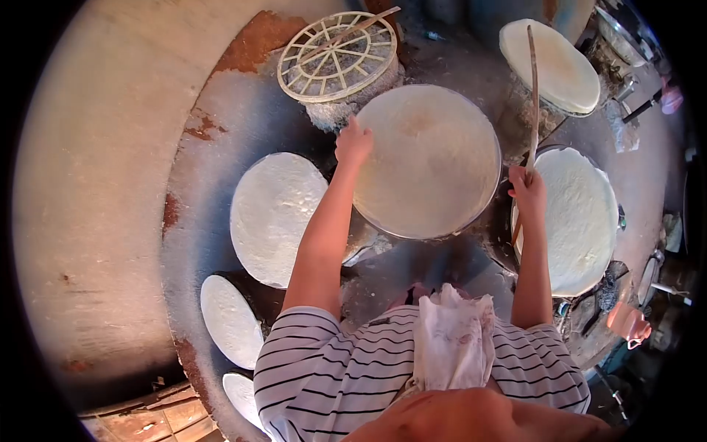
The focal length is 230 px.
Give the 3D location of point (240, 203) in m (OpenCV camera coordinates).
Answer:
(-0.362, -0.032, 0.635)

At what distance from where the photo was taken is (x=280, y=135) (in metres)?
0.999

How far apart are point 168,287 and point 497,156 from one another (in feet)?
3.906

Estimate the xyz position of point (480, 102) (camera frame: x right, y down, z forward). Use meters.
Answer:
(0.832, -0.751, 1.233)

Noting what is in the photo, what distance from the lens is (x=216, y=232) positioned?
868 millimetres

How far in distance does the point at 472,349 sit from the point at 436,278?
1136 millimetres

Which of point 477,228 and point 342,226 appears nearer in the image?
point 342,226

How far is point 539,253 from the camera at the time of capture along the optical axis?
0.281 meters

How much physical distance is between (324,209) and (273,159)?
316 mm

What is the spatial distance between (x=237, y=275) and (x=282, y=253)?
0.899 feet

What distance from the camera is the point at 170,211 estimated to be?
2.120 ft

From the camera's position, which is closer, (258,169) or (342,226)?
(342,226)

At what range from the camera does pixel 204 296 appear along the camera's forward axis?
69.7cm

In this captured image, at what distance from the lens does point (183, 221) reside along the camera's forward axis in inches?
28.02

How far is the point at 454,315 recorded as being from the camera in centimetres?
24.2

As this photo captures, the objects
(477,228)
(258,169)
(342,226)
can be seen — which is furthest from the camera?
(477,228)

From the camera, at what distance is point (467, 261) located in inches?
46.63

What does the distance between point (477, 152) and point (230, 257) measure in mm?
1048

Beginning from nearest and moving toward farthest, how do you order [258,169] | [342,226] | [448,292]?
[448,292]
[342,226]
[258,169]

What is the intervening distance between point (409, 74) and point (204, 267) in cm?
171.3

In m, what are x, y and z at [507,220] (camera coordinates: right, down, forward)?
(0.354, 0.016, 0.450)

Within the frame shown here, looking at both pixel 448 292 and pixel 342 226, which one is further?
pixel 342 226

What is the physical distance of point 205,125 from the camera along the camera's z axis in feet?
2.196
